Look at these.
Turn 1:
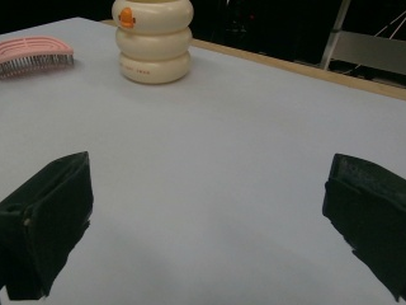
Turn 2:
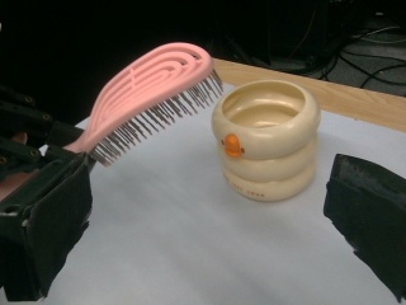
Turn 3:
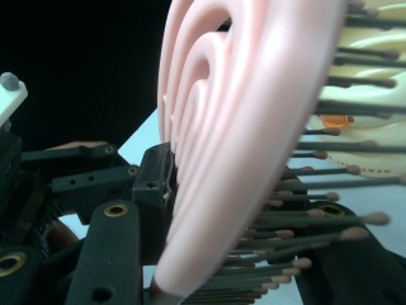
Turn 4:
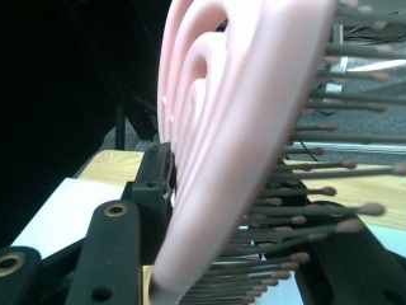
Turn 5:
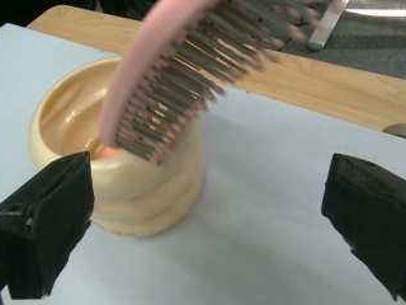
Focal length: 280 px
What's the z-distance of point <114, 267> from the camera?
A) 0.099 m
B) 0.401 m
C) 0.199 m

C

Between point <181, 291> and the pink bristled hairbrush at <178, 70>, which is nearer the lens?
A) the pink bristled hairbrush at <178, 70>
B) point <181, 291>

A

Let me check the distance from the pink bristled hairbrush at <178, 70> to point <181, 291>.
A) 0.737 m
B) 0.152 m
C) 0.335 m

B

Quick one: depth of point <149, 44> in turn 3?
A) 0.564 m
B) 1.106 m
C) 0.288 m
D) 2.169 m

B

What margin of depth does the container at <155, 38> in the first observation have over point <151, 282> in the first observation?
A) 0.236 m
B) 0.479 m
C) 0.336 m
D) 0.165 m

D

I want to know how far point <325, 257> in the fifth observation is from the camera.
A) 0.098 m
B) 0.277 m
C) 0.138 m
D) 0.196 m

D

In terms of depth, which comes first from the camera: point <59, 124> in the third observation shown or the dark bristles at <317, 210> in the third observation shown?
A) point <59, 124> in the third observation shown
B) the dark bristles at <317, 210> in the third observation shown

B

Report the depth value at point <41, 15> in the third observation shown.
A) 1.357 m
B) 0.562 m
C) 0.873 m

C

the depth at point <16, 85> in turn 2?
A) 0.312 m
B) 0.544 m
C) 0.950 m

C

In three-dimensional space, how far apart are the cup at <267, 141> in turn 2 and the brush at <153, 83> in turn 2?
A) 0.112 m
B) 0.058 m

A

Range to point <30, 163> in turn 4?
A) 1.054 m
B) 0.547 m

A

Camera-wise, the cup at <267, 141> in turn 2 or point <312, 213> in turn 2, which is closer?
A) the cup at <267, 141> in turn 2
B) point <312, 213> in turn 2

A

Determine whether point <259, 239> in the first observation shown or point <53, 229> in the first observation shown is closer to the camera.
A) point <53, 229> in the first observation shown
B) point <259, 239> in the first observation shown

A

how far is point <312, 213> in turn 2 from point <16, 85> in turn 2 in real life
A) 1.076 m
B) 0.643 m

A

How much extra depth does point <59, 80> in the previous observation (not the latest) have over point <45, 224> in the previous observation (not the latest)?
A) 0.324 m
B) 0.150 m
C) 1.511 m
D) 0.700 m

D

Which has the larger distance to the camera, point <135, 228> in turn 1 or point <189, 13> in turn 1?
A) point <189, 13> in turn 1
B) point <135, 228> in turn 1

A

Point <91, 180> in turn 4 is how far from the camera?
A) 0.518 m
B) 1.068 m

A

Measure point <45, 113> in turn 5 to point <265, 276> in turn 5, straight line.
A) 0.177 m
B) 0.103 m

A

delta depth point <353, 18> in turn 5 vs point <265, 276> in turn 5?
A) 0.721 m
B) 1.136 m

B

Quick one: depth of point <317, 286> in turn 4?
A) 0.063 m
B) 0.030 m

A

